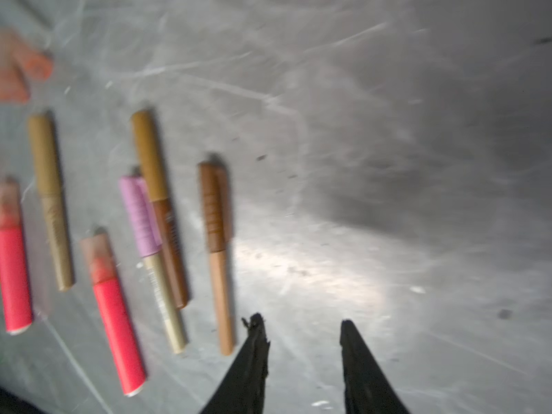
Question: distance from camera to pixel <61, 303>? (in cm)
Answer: 24.2 centimetres

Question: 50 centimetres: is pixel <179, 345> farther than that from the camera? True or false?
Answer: false

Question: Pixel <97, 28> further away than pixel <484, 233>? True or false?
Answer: true

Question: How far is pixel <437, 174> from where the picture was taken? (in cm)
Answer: 12.7 centimetres

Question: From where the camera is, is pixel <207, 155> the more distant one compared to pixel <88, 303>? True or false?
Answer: false

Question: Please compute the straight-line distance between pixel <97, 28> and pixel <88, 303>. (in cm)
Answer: 21.1 centimetres

